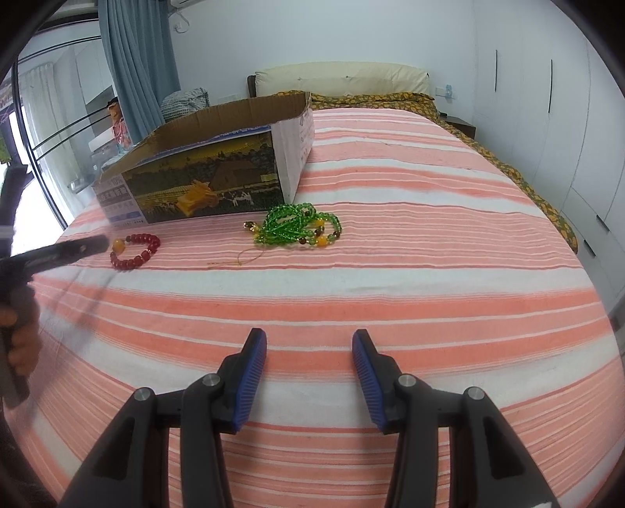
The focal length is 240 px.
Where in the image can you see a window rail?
[58, 144]

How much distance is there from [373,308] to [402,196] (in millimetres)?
139

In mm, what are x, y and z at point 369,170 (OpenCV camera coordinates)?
(76, -122, 269)

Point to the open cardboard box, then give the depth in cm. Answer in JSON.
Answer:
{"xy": [211, 176], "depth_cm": 20.0}

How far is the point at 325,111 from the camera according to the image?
0.573 metres

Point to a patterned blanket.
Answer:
[508,168]

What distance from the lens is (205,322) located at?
0.148 m

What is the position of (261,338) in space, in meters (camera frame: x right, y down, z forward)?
(-0.023, 0.034, 0.114)

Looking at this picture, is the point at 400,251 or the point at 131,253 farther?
the point at 131,253

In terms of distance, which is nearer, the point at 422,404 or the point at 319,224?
the point at 422,404

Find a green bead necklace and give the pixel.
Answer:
(299, 229)

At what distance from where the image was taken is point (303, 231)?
0.630 feet

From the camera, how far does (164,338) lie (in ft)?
0.462

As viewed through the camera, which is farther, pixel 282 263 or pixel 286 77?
pixel 286 77

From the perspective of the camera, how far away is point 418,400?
64 mm

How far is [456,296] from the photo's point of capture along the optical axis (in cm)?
13.9

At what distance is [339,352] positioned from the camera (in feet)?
0.413

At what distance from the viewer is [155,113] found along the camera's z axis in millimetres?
1311

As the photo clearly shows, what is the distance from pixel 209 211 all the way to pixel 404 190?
207 mm

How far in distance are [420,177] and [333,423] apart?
26.9cm

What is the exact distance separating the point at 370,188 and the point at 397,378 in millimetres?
209
